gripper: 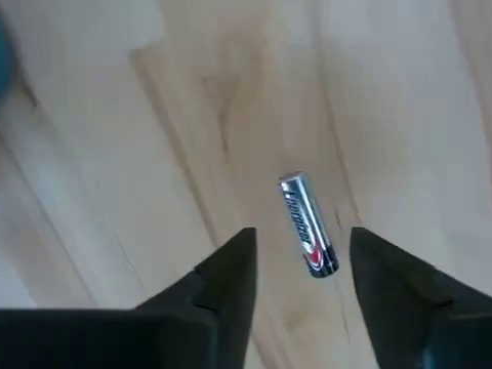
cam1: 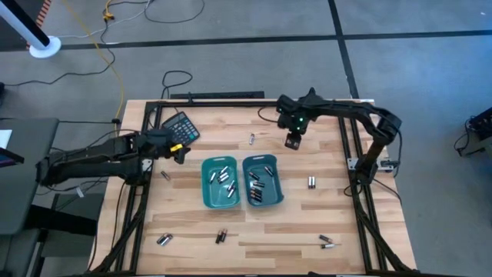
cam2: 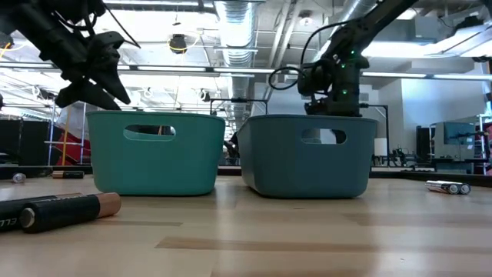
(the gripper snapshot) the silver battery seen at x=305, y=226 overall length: 51 mm
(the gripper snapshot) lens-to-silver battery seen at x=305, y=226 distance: 155 mm
